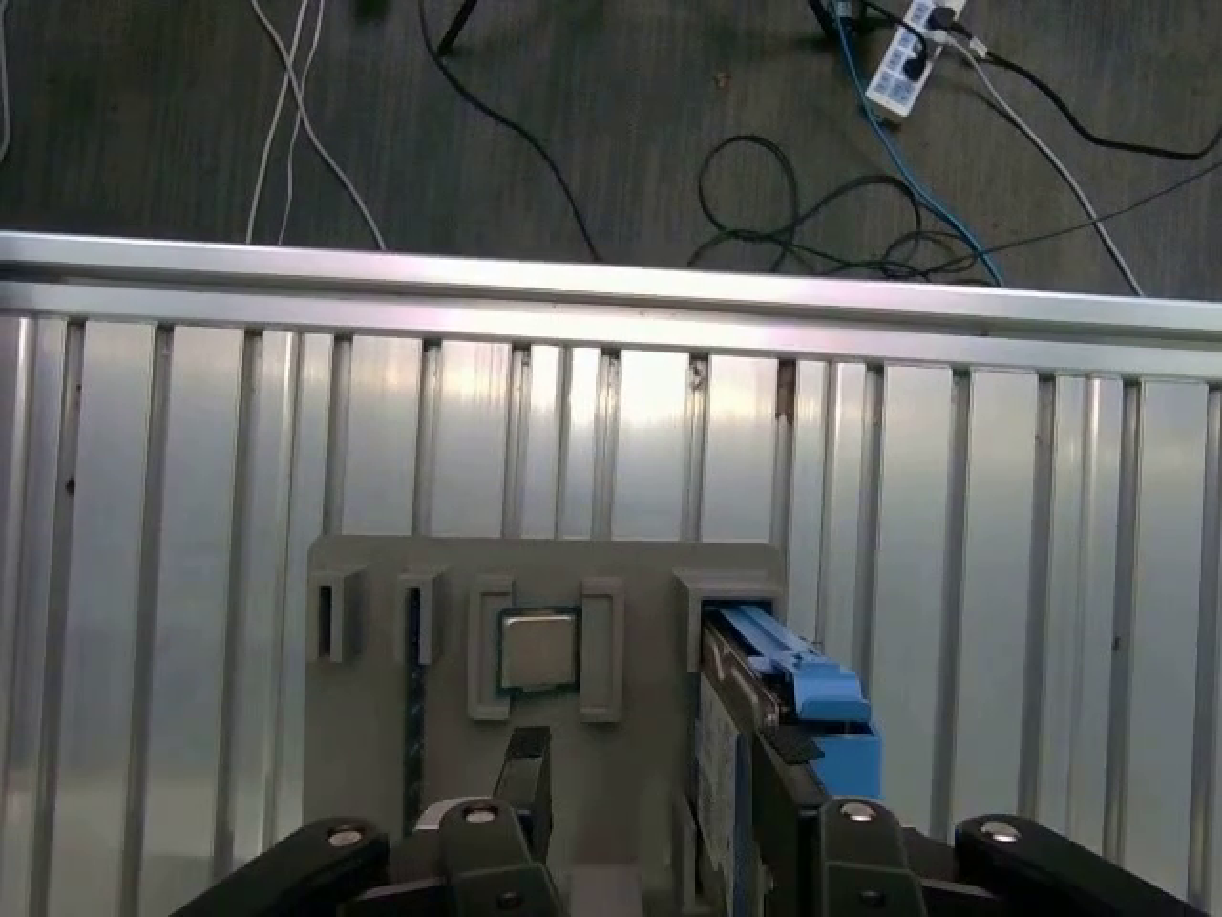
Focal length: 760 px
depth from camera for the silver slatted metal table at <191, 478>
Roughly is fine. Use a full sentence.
The silver slatted metal table at <191, 478> sits 34 cm from the camera.
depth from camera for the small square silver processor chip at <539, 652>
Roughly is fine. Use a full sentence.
The small square silver processor chip at <539, 652> sits 32 cm from the camera.
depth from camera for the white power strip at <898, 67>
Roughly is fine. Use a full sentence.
The white power strip at <898, 67> sits 118 cm from the camera.
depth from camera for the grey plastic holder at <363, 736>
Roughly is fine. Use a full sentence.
The grey plastic holder at <363, 736> sits 33 cm from the camera.
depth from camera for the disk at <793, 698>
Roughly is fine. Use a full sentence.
The disk at <793, 698> sits 18 cm from the camera.
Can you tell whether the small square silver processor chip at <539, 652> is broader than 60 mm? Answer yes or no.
no
